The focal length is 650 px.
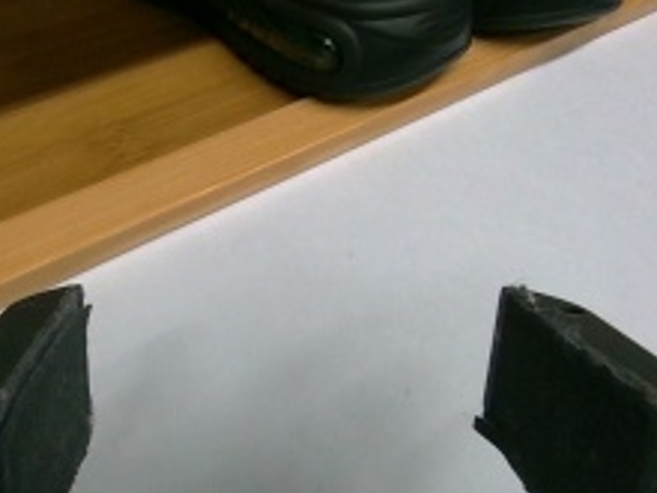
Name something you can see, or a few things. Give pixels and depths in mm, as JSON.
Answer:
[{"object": "clogs", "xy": [347, 4], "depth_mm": 198}]

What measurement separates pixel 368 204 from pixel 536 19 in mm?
95

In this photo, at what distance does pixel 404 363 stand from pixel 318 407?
0.087 feet

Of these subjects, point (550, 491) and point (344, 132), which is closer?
point (550, 491)

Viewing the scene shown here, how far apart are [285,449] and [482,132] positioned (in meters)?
0.13

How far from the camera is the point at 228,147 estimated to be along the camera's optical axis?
196 mm

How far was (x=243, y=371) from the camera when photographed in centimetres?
16.0

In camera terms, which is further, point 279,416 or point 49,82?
point 49,82

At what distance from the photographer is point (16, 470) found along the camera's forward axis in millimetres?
67

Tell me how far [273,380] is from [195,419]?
2.2cm

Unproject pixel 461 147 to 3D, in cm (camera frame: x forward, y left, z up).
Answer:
(22.6, -4.3, 3.2)

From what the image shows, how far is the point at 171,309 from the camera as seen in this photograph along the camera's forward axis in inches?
6.60

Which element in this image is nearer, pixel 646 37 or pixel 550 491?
pixel 550 491

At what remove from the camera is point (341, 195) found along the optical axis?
8.02 inches

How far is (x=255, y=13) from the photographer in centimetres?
21.1

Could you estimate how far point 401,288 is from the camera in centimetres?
18.5

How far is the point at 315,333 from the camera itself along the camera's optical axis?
17.1 centimetres

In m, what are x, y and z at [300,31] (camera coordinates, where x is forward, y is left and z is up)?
(0.203, 0.009, 0.066)
